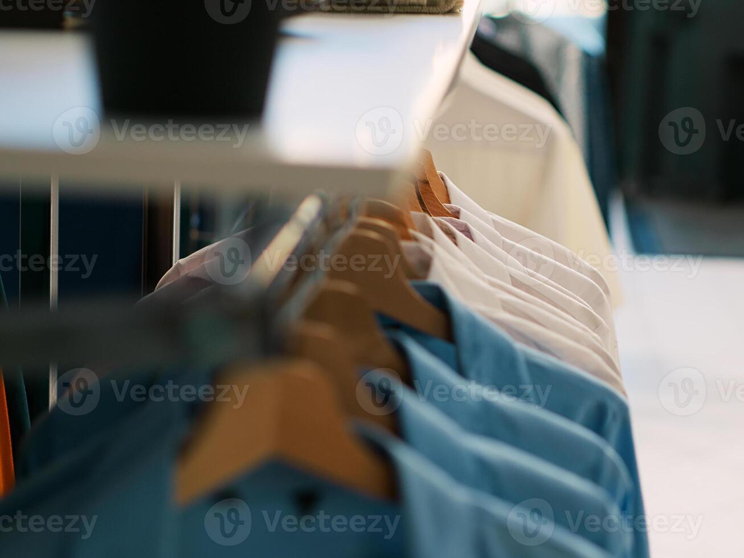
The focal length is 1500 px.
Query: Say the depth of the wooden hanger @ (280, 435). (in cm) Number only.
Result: 130.9
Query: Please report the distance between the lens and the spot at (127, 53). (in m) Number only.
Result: 1.440
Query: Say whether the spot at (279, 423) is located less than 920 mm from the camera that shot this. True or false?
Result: False.
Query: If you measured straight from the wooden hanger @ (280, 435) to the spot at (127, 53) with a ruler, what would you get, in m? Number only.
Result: 0.410
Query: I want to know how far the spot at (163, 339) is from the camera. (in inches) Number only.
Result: 49.6
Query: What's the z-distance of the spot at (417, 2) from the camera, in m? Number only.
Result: 1.916
